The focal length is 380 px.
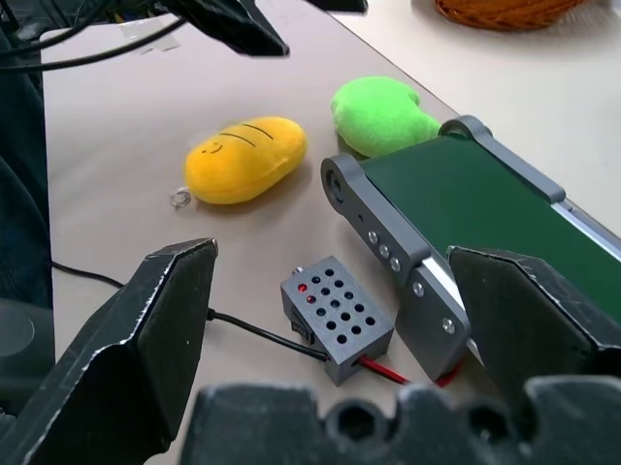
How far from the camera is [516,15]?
0.506 meters

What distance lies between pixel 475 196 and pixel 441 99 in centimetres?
23.7

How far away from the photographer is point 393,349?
23.8cm

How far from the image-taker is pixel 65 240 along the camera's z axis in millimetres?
304

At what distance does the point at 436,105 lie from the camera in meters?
0.417

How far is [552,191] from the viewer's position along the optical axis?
22.4 centimetres

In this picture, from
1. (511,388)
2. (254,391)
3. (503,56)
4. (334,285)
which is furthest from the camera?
(503,56)

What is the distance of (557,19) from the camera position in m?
0.556

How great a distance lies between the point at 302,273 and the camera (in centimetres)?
23.5

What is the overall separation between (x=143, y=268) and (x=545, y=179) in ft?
0.798

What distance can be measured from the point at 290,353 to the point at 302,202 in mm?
127

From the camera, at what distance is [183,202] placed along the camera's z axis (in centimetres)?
31.9

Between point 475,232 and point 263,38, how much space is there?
15.5cm

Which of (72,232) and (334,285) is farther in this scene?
(72,232)

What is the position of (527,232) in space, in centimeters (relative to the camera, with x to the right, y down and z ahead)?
(12.3, 0.1, 20.9)

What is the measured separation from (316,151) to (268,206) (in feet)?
0.265

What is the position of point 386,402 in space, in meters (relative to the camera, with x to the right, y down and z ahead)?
(0.049, 0.101, 0.224)

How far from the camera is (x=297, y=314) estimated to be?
0.731 feet

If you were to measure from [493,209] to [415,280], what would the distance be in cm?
6.8

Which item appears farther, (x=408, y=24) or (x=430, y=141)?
(x=408, y=24)

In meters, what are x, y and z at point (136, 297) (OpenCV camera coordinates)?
(-0.028, 0.011, 0.065)

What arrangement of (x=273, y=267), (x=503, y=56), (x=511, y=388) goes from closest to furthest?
1. (x=511, y=388)
2. (x=273, y=267)
3. (x=503, y=56)

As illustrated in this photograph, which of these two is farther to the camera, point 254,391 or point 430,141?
point 430,141
